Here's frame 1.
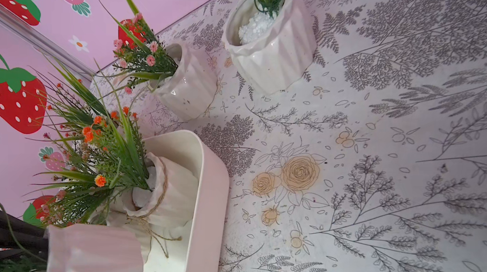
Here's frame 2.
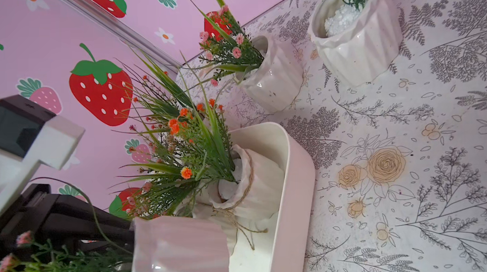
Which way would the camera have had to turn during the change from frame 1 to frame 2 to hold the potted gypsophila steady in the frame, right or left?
right

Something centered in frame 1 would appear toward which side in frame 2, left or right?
right

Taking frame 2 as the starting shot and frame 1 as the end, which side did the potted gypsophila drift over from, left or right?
right

